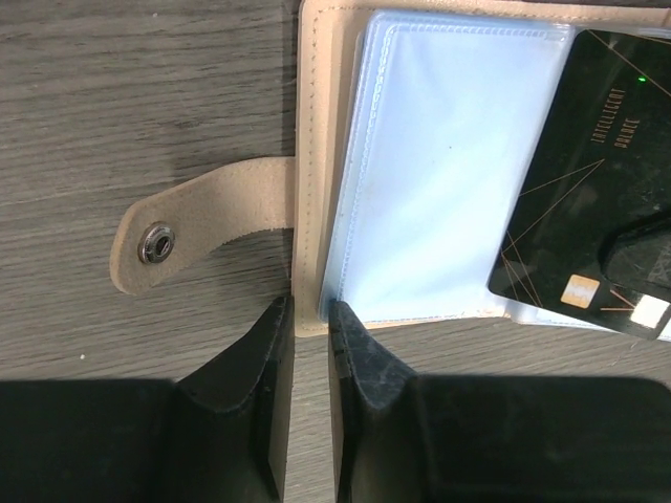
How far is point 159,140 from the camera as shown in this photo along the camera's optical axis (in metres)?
0.12

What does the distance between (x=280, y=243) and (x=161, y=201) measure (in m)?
0.04

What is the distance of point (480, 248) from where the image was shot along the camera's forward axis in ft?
0.50

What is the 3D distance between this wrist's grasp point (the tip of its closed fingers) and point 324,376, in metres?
0.04

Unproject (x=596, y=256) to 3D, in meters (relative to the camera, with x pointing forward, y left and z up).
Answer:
(0.147, -0.083, -0.002)

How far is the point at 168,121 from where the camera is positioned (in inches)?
4.45

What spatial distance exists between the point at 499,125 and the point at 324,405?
0.395 ft

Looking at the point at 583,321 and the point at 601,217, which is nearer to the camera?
the point at 601,217

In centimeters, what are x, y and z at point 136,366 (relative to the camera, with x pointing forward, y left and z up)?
(14.7, 6.6, -3.8)

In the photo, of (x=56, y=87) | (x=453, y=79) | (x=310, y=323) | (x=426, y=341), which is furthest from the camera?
(x=426, y=341)

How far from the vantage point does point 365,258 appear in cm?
14.4

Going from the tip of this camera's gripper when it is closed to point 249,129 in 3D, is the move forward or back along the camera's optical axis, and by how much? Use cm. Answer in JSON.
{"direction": "back", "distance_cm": 3.0}

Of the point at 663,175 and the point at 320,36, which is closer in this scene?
the point at 320,36

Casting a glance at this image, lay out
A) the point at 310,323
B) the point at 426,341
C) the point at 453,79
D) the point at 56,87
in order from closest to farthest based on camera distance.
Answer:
the point at 56,87 < the point at 453,79 < the point at 310,323 < the point at 426,341

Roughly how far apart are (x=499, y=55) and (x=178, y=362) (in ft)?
0.44

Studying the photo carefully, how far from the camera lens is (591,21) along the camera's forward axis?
0.420 feet

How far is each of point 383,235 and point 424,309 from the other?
3.6 cm

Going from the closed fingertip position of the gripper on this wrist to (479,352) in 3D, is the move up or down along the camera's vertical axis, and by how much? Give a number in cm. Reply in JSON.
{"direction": "down", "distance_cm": 2.3}

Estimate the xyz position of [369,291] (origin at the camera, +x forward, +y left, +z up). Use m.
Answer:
(0.151, -0.011, -0.013)

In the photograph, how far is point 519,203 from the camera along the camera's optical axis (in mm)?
145

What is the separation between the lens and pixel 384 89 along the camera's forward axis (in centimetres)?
12.0

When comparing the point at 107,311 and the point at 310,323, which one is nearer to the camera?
the point at 107,311

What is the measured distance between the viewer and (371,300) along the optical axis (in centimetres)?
15.3

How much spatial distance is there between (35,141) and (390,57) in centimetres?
9.1

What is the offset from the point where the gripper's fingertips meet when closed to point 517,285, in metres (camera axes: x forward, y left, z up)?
(0.009, -0.072, 0.007)

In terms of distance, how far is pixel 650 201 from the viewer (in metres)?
0.14

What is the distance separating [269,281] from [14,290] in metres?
0.07
